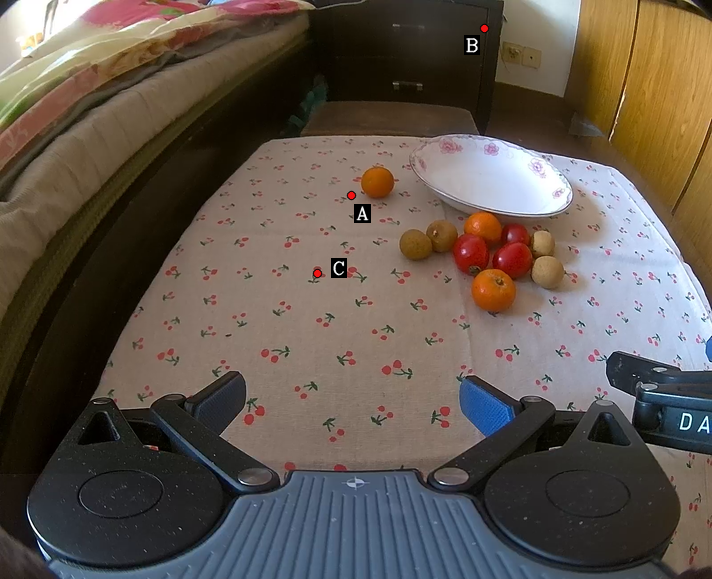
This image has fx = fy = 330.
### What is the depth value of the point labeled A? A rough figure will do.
Around 34 cm.

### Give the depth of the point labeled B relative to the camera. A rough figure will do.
It's 67 cm away.

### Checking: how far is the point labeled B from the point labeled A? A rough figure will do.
That's roughly 85 cm.

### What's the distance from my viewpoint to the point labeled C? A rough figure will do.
26 cm, roughly.

